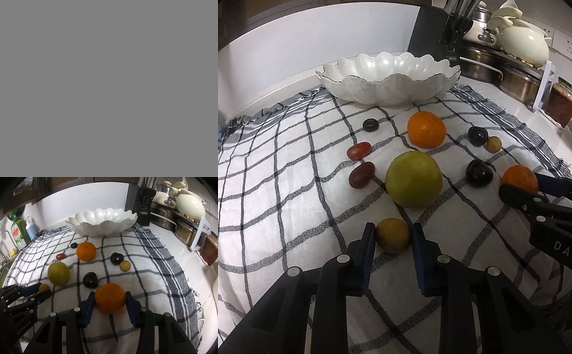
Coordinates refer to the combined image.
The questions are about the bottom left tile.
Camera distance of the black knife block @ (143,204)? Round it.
26 centimetres
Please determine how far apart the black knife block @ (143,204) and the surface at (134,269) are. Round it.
32 centimetres
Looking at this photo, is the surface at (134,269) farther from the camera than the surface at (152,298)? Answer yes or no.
yes
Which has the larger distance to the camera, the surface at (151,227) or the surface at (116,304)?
the surface at (151,227)
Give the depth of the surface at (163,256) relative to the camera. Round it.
19 centimetres
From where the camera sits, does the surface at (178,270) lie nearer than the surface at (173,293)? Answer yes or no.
no
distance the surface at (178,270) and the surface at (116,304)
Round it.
18 centimetres
